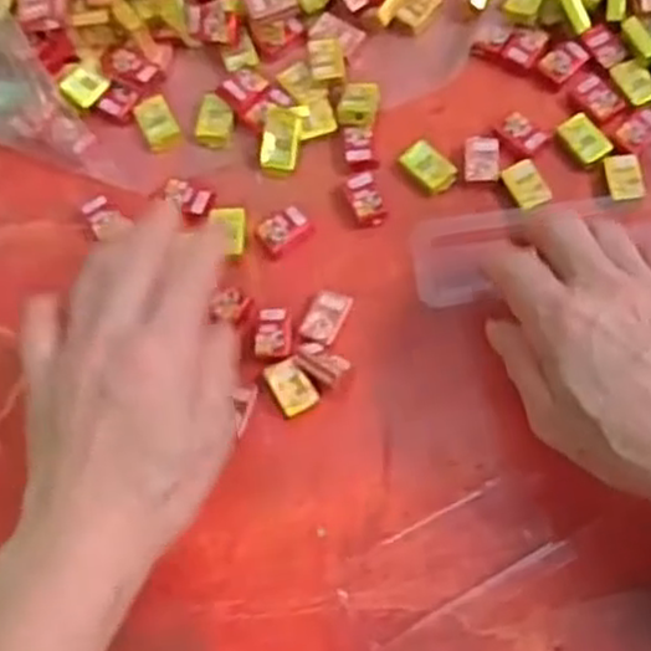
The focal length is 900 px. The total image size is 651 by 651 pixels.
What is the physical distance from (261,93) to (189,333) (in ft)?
0.57

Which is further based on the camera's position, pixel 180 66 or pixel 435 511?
pixel 180 66

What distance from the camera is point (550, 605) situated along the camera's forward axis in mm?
360

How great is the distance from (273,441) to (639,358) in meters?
0.17

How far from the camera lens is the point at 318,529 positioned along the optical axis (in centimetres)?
38.9

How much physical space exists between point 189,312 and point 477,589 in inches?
6.50

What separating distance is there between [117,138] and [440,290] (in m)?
0.19

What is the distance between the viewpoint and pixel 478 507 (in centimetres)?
38.2

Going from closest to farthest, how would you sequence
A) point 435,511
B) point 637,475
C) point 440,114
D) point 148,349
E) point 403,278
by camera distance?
point 637,475, point 148,349, point 435,511, point 403,278, point 440,114

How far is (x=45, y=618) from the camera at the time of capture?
31.4 cm

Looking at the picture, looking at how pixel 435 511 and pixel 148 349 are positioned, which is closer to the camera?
pixel 148 349

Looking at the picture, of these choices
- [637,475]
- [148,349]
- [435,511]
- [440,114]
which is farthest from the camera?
[440,114]

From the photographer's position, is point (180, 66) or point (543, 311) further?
point (180, 66)

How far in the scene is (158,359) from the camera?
0.35 meters

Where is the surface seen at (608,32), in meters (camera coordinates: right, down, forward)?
(0.148, -0.151, 0.473)

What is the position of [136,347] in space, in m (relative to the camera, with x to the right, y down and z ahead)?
(-0.070, 0.009, 0.348)

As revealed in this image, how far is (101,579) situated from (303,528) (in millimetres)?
98

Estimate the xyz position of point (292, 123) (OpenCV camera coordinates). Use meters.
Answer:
(-0.015, -0.098, 0.463)

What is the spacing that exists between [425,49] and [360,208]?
109 mm

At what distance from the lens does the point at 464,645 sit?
35.7cm

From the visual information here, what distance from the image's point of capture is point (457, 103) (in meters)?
0.48

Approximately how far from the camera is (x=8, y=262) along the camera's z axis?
0.47 meters

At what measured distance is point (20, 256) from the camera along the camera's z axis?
46.9 cm
